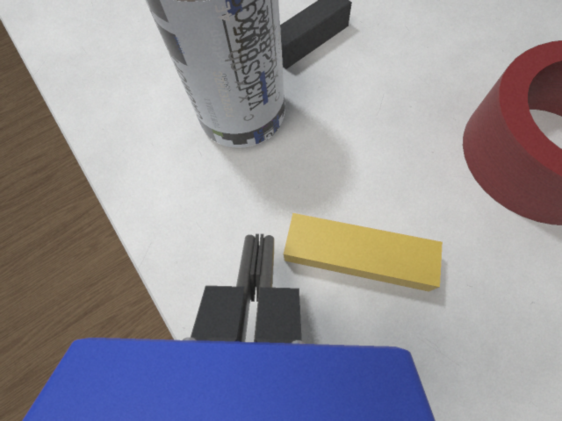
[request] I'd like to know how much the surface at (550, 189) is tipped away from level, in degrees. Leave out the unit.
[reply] 90
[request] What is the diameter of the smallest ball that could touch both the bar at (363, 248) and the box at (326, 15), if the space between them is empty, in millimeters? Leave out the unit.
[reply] 133
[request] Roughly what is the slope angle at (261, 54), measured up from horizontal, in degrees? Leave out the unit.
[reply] 90
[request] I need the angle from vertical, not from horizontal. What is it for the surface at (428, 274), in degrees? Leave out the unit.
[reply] 90
